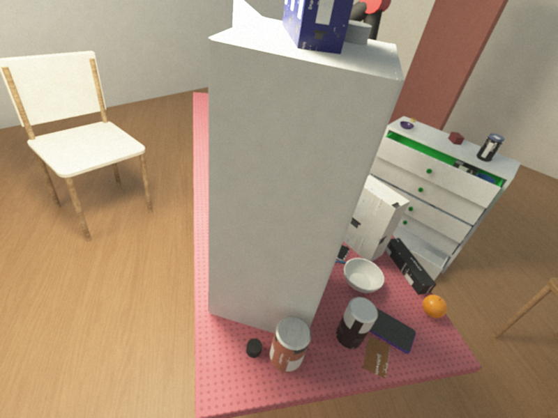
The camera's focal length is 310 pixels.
- What is the true 3D distance from the surface at 421,51 to the surface at 261,346, in meters?
= 2.42
- Checking: how far is the can at 289,344 from my camera right now, in meters?
= 0.62
- Need depth of the phone at 393,331 from the camera. Give it in meters.
= 0.79
- what is distance of the bowl at 363,275 to the camera
Give it in meters.
= 0.93
- Let me know the depth of the box at 410,267. Give it in meters.
= 0.93
- closer one? the surface at 312,194 / the surface at 400,324
= surface at 312,194
- Say how much deeper the surface at 490,311 sits than the surface at 300,308. Give it in meters.
= 1.11
- Is the surface at 261,346 out past 0.91 m from the camera? Reply YES or NO.
= NO.
